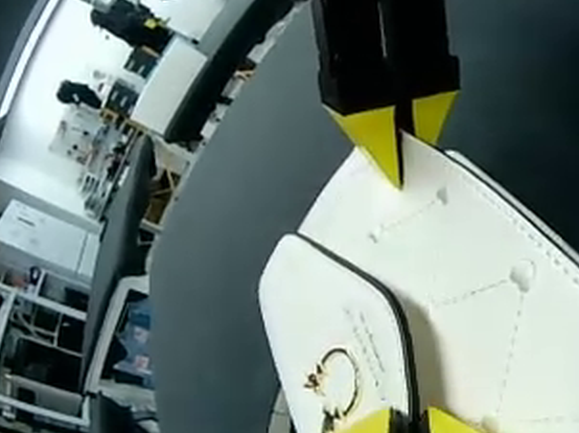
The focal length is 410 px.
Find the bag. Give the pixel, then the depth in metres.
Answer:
[543, 347], 0.083 metres

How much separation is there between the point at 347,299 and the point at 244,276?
0.24m

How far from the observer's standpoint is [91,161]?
17.065ft

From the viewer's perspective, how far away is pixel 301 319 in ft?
0.58

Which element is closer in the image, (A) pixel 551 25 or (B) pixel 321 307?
(B) pixel 321 307

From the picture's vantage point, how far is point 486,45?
9.00 inches

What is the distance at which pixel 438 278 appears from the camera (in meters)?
0.12

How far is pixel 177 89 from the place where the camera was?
4.708 ft

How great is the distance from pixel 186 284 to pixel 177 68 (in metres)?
1.16

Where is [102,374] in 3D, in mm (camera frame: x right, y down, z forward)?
(-833, 609, 1501)

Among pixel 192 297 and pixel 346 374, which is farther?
pixel 192 297

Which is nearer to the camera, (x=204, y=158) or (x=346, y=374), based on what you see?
(x=346, y=374)

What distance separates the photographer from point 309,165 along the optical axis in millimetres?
352

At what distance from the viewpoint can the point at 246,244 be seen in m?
0.40

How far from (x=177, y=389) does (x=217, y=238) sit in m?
0.18

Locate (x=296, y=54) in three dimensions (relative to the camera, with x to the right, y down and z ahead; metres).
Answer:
(-0.002, -0.222, 0.531)

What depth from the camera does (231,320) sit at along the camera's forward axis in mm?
368

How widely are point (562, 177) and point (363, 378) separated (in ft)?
0.41
